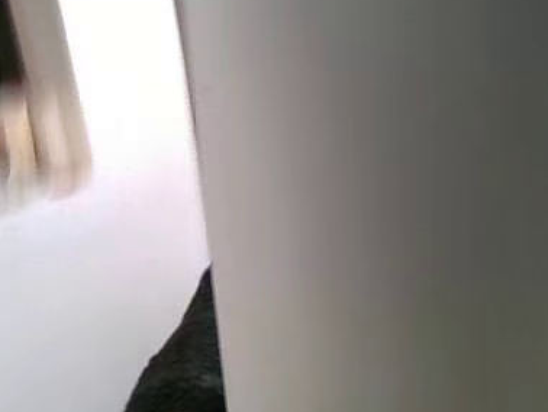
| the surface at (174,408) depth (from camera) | 0.08 m |
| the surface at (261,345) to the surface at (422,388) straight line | 0.02 m |
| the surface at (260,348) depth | 0.07 m |
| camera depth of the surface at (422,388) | 0.06 m |
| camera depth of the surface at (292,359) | 0.06 m |
